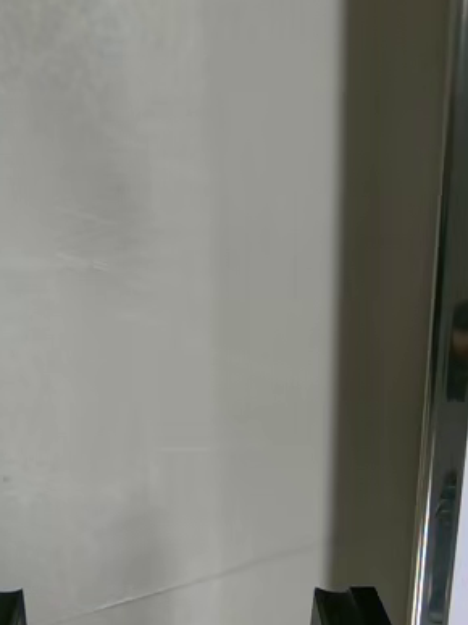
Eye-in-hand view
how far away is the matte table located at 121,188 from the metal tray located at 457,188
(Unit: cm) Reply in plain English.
Looks like 8.2 cm.
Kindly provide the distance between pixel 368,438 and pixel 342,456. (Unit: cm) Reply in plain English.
Just about 0.9 cm.
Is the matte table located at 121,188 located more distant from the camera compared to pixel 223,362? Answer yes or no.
No.
